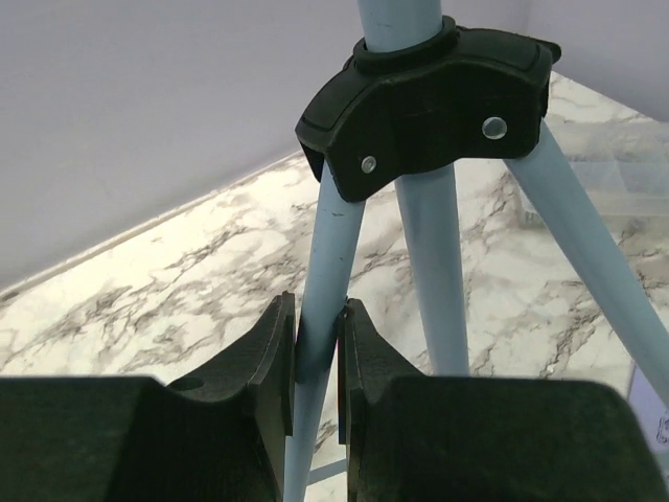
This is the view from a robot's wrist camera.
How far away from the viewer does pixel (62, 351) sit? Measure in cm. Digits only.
41.3
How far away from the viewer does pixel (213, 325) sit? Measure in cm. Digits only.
41.4
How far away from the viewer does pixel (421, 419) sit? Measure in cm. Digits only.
3.2
